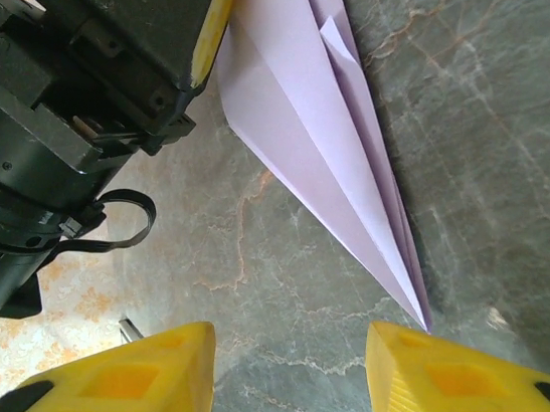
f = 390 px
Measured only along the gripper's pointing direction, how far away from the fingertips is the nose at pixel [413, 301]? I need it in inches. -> Approx. 0.7 in.
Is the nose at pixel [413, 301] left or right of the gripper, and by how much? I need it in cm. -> Roughly 3.5 cm to the right.
